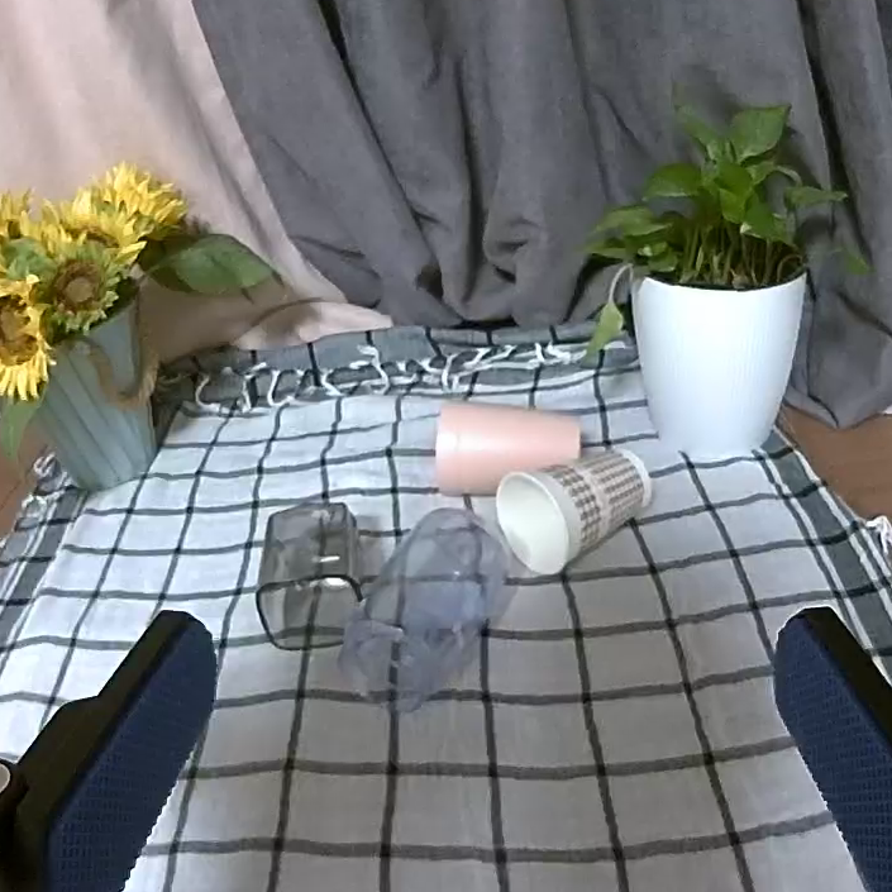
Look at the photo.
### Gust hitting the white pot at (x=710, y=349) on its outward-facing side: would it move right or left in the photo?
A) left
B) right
A) left

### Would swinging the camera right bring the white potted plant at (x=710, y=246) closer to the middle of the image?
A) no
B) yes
B) yes

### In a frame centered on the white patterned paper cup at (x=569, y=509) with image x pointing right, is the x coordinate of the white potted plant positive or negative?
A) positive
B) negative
A) positive

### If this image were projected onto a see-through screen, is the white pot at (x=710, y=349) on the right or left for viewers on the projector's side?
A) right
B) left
A) right

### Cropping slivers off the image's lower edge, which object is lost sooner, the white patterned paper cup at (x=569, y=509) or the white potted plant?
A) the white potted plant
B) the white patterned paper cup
B) the white patterned paper cup

